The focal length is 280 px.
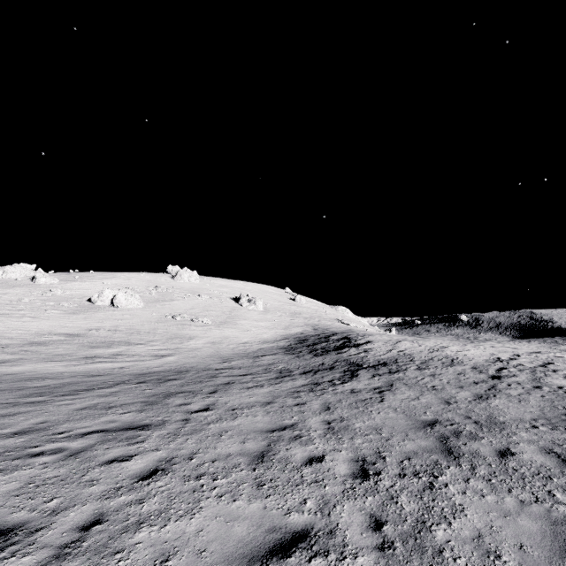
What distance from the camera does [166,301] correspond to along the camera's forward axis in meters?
52.0

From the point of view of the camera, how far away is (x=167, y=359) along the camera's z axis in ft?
72.7

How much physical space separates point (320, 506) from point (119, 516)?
3.07 meters

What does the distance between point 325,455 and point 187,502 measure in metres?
3.01

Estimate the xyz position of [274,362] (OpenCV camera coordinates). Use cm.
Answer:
(-60, 566, 2025)

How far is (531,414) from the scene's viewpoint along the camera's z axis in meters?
8.36

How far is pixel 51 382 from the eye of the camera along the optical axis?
13.6 metres

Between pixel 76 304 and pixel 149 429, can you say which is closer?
pixel 149 429

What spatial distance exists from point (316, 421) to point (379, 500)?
376cm

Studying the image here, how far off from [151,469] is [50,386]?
10554 mm

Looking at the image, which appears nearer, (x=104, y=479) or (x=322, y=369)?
(x=104, y=479)

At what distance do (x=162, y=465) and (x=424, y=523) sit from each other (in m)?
4.82

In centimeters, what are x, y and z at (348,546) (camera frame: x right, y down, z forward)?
(86, 347, 372)

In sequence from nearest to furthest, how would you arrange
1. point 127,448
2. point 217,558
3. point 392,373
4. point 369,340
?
point 217,558
point 127,448
point 392,373
point 369,340

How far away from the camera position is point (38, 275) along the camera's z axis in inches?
2061

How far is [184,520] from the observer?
4168 millimetres

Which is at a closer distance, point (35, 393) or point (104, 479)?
point (104, 479)

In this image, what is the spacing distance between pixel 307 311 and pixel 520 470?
6598cm

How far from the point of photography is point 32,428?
25.2ft

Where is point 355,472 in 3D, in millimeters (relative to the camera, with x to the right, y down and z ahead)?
(1432, 3723, 5555)

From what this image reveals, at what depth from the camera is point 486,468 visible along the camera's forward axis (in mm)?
5551

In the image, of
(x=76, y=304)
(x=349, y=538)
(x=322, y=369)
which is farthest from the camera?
(x=76, y=304)

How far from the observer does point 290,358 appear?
21953mm
